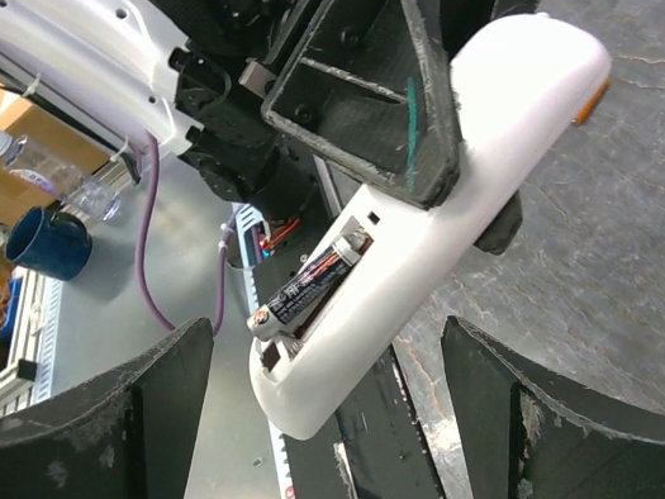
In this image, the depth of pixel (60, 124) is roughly 75 cm.
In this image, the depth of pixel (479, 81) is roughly 13 cm.
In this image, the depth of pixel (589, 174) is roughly 37 cm.
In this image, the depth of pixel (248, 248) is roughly 55 cm.
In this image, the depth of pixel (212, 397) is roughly 48 cm.
